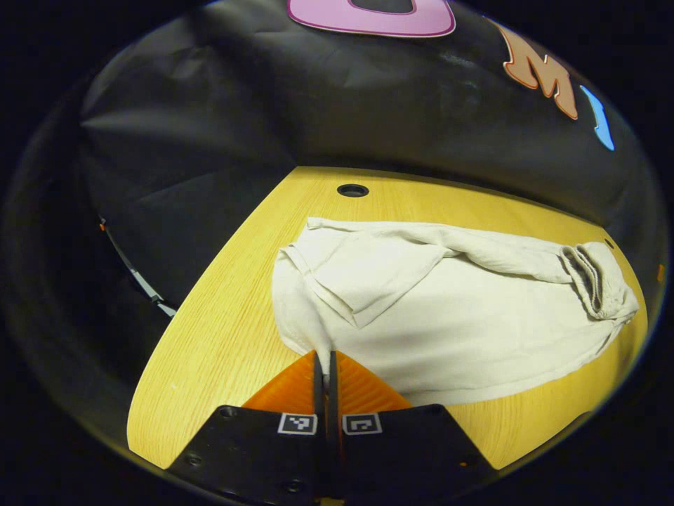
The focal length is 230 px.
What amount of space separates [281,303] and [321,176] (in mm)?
342

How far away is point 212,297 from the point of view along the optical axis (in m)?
0.196

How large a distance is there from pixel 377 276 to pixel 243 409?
0.160 metres

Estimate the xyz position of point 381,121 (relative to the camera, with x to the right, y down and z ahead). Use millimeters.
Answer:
(81, -265, 332)

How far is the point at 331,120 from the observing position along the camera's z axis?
0.338 meters

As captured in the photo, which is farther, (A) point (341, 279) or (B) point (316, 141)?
(B) point (316, 141)

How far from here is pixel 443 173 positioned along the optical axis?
0.419 meters

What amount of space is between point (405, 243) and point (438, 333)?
0.114m

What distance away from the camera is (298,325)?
15.7cm

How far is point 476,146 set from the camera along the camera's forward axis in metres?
0.340

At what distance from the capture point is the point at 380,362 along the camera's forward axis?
5.38 inches

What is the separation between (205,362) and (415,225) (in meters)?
0.263

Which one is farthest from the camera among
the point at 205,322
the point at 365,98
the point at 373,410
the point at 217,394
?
the point at 365,98

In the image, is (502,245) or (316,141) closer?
(502,245)

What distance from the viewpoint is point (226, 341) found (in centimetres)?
15.9

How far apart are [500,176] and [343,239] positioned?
438mm

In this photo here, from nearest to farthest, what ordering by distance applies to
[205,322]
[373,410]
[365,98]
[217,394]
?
[373,410]
[217,394]
[205,322]
[365,98]

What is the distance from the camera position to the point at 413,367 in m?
0.131

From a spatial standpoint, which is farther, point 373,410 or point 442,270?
point 442,270

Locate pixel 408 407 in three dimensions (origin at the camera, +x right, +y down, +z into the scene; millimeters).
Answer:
(32, 75, 72)

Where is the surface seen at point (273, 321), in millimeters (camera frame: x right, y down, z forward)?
(-54, 67, 179)

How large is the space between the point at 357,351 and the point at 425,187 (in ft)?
1.251

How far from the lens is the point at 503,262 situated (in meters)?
0.197
